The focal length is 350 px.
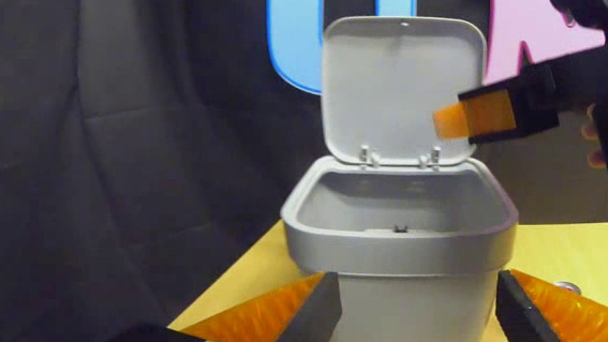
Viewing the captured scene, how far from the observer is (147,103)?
0.774 metres

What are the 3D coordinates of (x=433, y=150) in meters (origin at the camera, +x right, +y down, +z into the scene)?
(0.164, -0.028, 0.411)

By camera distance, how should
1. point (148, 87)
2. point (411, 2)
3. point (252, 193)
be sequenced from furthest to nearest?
point (252, 193) → point (148, 87) → point (411, 2)

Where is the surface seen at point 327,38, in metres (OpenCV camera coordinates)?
(0.020, -0.174, 0.372)

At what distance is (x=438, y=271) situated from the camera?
25.6 centimetres

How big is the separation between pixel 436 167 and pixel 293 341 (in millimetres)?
364

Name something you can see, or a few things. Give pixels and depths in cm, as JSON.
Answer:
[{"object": "grey bin", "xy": [400, 248], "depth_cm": 25.4}]

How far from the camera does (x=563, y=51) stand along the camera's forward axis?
44.7cm

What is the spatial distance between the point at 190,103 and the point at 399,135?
571mm

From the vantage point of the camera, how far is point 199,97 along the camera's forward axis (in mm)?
784

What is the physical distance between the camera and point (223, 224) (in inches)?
38.50

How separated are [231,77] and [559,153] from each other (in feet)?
2.386

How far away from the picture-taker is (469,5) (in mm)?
485

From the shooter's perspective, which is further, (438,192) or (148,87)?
(148,87)

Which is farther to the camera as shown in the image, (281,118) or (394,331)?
(281,118)

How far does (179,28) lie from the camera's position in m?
0.702

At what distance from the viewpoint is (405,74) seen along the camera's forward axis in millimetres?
374

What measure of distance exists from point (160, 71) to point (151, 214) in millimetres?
407
